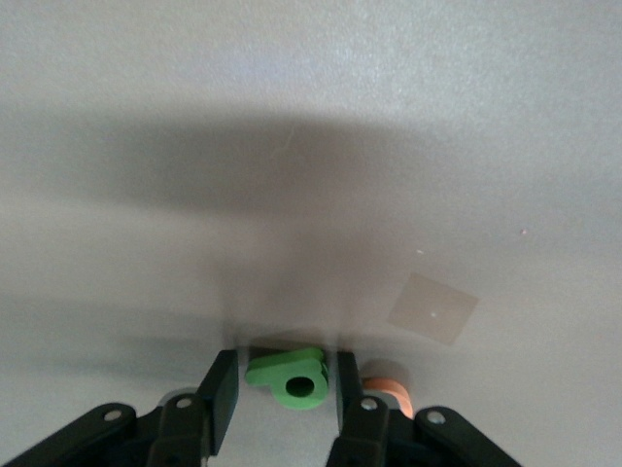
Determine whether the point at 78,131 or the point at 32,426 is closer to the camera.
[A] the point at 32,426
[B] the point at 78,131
B
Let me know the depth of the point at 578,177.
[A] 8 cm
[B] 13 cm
B
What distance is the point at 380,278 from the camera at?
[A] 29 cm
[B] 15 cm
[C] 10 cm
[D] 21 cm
B
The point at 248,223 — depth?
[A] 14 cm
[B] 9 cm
A
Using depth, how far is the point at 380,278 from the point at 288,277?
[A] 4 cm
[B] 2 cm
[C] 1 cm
A
